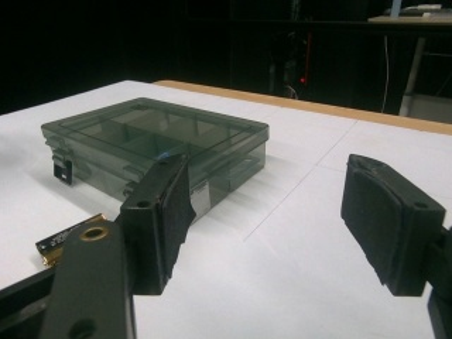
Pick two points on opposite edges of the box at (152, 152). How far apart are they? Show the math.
Real size ≈ 21.6 cm
Endpoints: (42, 129), (253, 174)
Size in pixels = √((253 − 42)² + (174 − 129)²) = 216 px
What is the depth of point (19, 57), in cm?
85.4
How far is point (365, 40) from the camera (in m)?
1.560
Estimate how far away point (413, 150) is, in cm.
34.7
